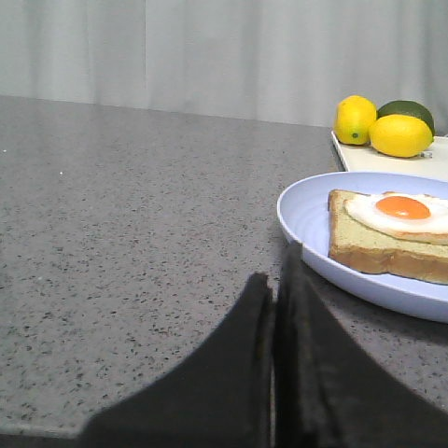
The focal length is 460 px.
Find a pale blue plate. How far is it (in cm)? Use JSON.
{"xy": [306, 219], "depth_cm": 37.6}
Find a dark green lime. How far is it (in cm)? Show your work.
Pixel: (409, 111)
Opposite edges: (383, 105), (433, 122)
Size in the image = sqrt((433 - 383)^2 + (122 - 105)^2) = 53 px
Actual size ≈ 7.5 cm
Depth = focal length * actual size / size in the image = 460 * 7.5 / 53 = 65.1 cm
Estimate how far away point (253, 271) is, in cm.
31.4
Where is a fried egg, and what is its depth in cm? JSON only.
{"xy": [413, 213], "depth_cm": 34.3}
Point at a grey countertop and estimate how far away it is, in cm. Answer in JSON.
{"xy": [125, 234], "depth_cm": 34.7}
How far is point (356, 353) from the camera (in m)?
0.082
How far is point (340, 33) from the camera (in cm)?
72.9
